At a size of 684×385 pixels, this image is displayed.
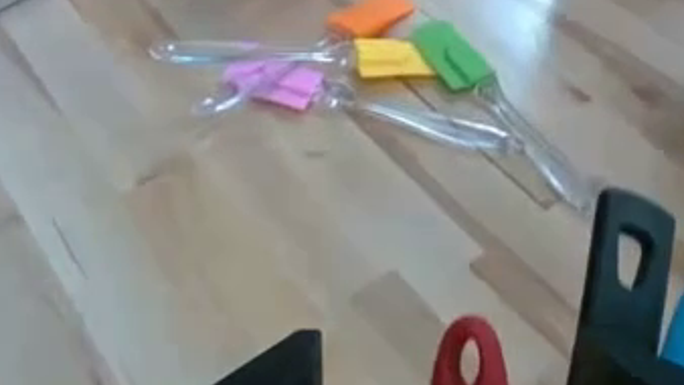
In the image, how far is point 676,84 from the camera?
0.408 metres

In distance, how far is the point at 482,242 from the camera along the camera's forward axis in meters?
0.334

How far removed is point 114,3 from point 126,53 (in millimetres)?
55

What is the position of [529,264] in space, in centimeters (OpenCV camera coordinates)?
(9.5, 3.6, 32.4)

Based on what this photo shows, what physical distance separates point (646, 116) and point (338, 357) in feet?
0.792

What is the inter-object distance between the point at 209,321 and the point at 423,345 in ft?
0.329

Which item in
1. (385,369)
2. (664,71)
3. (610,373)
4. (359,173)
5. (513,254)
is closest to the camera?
(610,373)

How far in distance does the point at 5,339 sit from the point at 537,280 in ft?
0.821

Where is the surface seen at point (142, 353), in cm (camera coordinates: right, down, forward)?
(-8.9, 7.3, 30.0)

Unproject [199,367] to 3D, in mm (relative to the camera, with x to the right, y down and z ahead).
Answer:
(-63, 78, 295)

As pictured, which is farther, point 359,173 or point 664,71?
point 664,71

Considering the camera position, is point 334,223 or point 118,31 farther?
point 118,31

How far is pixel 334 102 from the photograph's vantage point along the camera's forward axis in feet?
1.312

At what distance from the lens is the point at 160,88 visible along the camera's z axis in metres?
0.412

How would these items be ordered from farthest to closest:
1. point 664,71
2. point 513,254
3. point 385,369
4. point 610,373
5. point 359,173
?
1. point 664,71
2. point 359,173
3. point 513,254
4. point 385,369
5. point 610,373

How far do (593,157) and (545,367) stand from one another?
139 millimetres

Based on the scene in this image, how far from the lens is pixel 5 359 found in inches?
11.82

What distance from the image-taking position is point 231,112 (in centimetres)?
39.8

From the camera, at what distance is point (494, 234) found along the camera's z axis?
33.7cm

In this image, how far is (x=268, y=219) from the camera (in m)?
0.347

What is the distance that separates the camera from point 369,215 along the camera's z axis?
347 millimetres

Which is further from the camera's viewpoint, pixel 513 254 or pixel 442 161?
pixel 442 161

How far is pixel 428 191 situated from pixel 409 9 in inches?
6.12
